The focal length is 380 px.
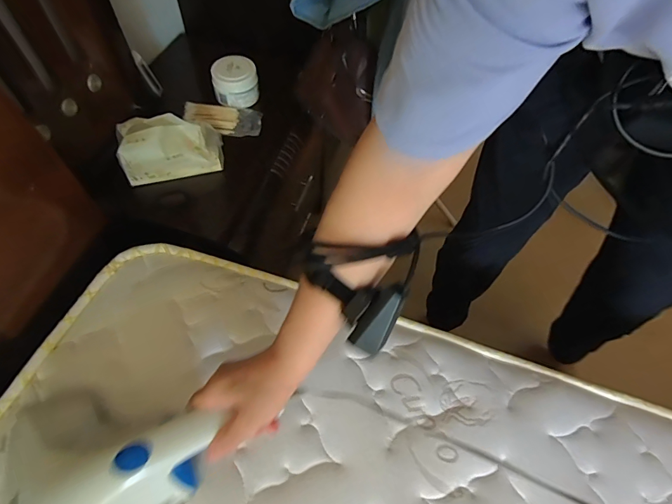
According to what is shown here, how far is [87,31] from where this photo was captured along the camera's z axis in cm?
69.6

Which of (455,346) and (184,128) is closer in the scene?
(455,346)

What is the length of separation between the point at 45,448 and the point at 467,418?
0.47 meters

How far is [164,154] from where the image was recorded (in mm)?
635

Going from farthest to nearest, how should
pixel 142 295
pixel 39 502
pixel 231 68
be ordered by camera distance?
pixel 231 68 > pixel 142 295 > pixel 39 502

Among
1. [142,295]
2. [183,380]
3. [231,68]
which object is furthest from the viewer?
[231,68]

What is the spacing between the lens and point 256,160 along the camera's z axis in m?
0.73

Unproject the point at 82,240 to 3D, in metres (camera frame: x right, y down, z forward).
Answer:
(-0.370, -0.017, 0.539)

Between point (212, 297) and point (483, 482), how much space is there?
1.360ft

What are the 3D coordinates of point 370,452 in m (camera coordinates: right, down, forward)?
(0.040, 0.240, 0.460)

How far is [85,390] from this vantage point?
18.40 inches

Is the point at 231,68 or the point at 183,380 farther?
the point at 231,68

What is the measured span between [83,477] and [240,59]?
0.73 meters

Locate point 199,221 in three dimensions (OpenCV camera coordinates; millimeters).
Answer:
(-234, -52, 642)

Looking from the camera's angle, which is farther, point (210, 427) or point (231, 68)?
point (231, 68)

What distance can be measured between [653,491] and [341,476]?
0.37m

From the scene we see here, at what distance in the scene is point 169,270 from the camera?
56.5 cm

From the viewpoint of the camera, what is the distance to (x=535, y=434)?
0.49 meters

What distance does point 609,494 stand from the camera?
1.517 ft

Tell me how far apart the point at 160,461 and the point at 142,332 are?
0.21m

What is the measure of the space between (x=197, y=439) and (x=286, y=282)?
0.853ft

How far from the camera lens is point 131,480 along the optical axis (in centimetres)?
34.3

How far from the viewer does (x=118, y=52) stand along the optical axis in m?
0.78
